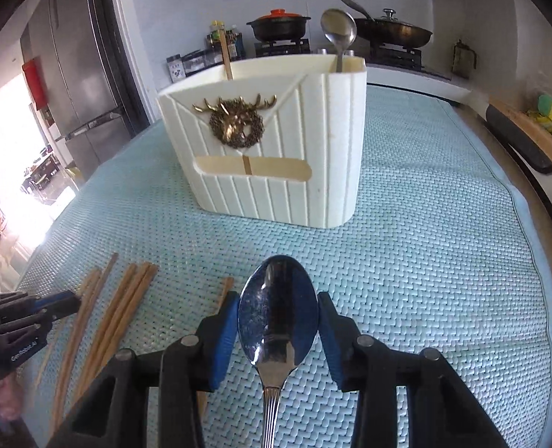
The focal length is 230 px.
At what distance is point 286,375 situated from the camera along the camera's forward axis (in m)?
0.094

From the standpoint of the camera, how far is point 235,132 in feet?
0.457

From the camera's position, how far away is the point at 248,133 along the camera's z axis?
0.139 m

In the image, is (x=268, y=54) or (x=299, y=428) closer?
(x=299, y=428)

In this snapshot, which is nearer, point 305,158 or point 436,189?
point 305,158

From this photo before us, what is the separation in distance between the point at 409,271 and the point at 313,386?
0.358 feet

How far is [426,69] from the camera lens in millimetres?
499

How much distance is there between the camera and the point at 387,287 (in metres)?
0.147

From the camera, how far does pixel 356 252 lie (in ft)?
0.557

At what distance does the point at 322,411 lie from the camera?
0.098m

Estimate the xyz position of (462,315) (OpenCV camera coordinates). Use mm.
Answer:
(138, 66, 117)

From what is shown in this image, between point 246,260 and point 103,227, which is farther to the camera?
point 103,227

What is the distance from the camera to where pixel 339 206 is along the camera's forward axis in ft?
0.560

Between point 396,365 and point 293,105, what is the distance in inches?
5.25

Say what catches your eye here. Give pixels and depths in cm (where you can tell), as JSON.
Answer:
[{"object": "cutting board", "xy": [533, 135]}, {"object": "cream utensil holder", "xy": [280, 164], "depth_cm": 15.3}, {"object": "steel spoon", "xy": [276, 324], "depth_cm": 9.9}]

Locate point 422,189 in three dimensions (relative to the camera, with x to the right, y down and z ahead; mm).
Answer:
(159, -40, 211)

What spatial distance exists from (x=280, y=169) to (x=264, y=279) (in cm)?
8.2

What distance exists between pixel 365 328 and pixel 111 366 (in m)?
0.141
